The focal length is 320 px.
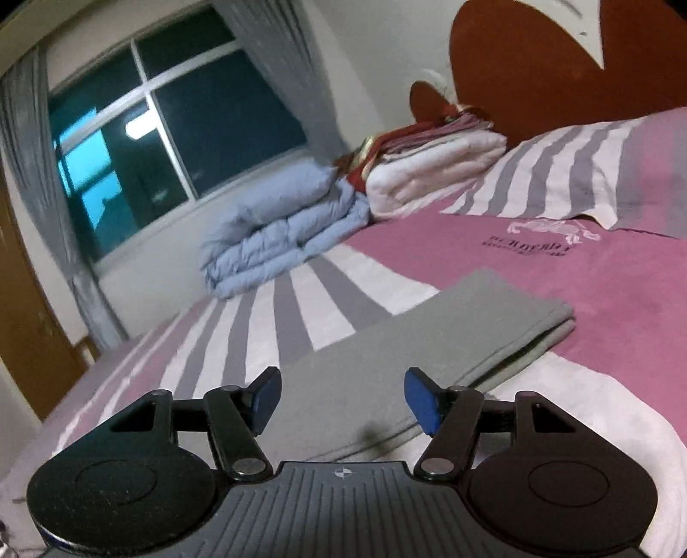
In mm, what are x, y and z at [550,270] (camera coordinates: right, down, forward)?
(227, -30, 300)

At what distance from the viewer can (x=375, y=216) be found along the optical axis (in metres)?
0.911

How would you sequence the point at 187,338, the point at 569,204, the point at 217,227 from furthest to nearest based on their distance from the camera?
the point at 217,227 > the point at 187,338 > the point at 569,204

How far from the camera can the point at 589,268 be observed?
0.861 feet

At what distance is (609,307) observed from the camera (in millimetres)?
205

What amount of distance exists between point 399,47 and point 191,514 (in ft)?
5.282

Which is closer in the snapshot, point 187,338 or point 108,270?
point 187,338

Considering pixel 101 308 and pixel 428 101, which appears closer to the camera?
pixel 428 101

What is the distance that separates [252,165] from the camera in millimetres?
1700

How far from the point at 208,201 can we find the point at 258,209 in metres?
0.991

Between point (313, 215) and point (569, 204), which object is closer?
point (569, 204)

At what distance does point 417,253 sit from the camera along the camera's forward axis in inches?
21.10

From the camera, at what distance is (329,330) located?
1.341 feet

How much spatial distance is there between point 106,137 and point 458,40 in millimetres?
1970

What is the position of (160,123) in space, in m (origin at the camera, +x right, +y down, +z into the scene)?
(-1.096, -1.044, 1.487)

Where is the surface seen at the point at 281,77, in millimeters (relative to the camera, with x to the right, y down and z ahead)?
(-348, -1232, 1463)

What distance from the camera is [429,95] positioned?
110.4cm

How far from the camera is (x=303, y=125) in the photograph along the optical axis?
5.238 ft

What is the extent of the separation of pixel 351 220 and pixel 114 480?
91.0 centimetres

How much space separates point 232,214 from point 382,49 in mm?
1183

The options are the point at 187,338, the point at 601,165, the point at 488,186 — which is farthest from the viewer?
the point at 187,338

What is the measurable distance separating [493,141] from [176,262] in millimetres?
1658

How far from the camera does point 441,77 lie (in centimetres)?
100.9
